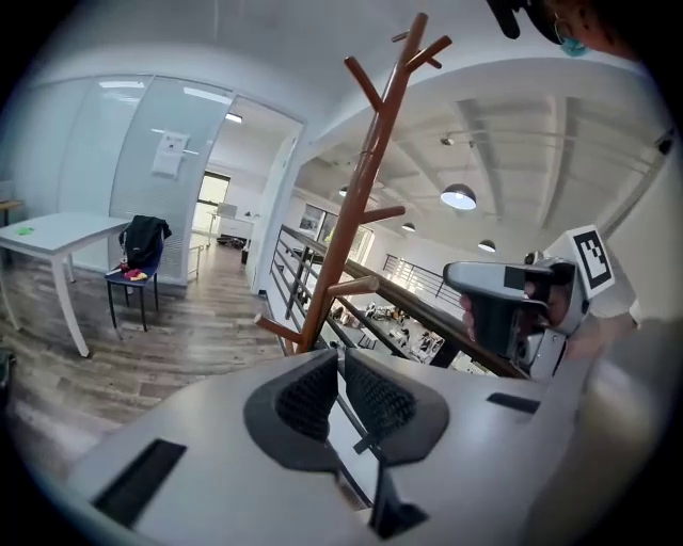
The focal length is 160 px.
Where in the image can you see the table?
(53, 229)

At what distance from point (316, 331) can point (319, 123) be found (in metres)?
2.602

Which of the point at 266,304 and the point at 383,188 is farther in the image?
the point at 383,188

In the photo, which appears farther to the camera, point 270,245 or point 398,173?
point 398,173

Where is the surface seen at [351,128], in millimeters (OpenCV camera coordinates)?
(110, -1439, 1314)

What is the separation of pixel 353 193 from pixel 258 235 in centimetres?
249.9

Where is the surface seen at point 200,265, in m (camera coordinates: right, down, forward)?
(-2.495, -0.109, 2.343)

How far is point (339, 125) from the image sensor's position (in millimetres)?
1314

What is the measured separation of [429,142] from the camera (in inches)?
101.90

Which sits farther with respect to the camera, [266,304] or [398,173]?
[398,173]

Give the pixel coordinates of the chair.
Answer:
(124,282)

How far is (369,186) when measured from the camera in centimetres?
21.3

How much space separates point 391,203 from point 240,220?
4865mm

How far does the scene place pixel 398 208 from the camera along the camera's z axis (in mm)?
263

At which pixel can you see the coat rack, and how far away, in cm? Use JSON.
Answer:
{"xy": [359, 203], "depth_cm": 21.5}

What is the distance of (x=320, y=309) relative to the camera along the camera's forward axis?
242mm

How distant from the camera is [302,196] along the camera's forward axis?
16.005 feet

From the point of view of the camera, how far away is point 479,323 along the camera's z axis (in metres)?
0.138

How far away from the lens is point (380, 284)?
2.470 ft

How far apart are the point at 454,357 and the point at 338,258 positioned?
0.550m
